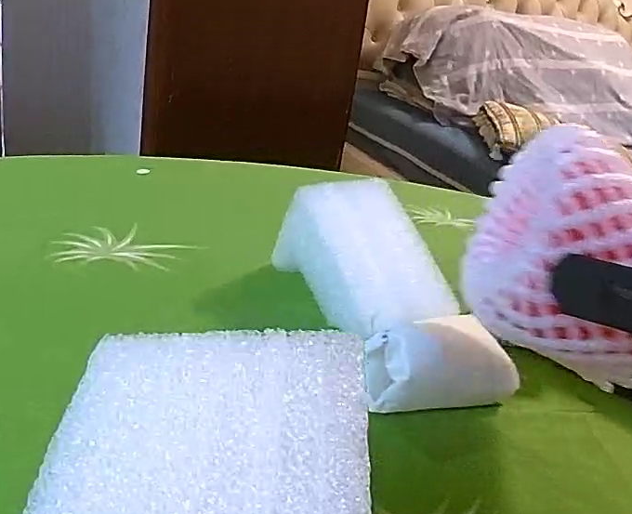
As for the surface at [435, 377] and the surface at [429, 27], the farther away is the surface at [429, 27].
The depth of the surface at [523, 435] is 23.1 cm.
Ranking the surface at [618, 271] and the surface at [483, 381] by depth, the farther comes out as the surface at [483, 381].
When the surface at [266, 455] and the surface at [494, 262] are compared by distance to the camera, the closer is the surface at [266, 455].
